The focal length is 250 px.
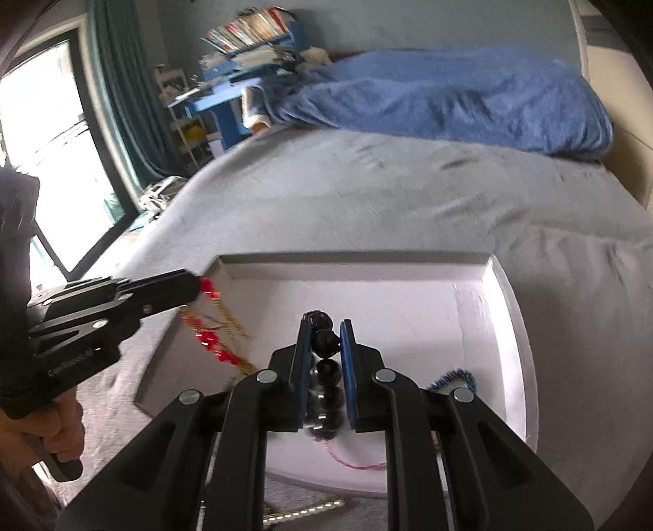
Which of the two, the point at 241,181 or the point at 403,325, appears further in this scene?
the point at 241,181

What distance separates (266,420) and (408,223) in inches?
11.97

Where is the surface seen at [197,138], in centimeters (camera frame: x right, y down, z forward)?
(-107.6, -111.1, 175.1)

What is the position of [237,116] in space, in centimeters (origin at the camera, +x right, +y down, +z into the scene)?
(-67.8, -119.9, 164.8)

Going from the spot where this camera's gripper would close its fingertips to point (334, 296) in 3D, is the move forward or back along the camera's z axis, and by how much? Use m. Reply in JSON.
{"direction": "forward", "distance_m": 0.113}

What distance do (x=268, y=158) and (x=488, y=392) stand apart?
0.692 meters

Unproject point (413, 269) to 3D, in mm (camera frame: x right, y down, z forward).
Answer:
(84, 2, 225)

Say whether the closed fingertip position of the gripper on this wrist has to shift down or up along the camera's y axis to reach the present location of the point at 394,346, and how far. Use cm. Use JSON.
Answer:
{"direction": "down", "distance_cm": 2.7}

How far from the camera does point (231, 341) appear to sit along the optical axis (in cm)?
22.4

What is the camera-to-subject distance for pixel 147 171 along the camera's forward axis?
1461 mm

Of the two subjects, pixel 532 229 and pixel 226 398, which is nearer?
pixel 226 398

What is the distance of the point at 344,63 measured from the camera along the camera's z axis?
0.872 metres

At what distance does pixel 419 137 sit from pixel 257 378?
0.794m

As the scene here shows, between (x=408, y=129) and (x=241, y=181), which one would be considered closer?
(x=241, y=181)

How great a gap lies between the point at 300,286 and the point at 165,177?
1.851 metres

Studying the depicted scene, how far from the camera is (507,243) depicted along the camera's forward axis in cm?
25.3

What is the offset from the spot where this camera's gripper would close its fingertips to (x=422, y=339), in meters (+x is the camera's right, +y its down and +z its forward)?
(0.080, 0.022, 0.060)

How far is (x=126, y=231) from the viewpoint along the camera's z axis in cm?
152.8

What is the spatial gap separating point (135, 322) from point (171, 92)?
7.394 ft

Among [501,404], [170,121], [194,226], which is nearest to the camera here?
[501,404]

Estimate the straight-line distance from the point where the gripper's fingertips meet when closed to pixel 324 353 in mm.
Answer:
16

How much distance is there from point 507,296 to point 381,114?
0.757 meters

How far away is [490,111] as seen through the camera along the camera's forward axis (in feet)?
1.791

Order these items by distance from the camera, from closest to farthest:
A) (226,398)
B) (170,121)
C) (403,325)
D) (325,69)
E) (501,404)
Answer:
(226,398) → (501,404) → (403,325) → (325,69) → (170,121)

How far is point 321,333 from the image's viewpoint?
4.61 inches

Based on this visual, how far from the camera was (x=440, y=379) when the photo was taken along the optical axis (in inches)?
6.21

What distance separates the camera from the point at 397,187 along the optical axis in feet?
1.285
